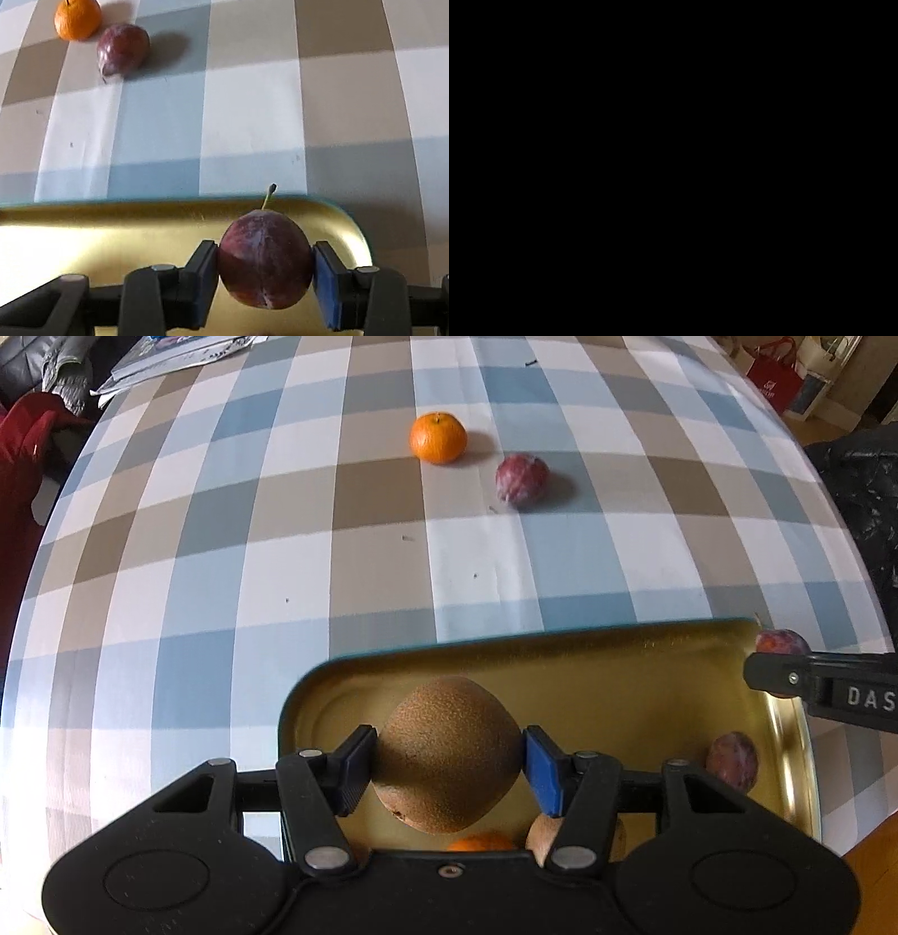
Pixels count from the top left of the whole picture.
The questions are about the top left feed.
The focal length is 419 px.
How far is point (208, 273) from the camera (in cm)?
11.5
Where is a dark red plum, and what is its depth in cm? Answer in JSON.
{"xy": [265, 266], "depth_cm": 12.5}
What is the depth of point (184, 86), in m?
0.278
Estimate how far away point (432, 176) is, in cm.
22.4
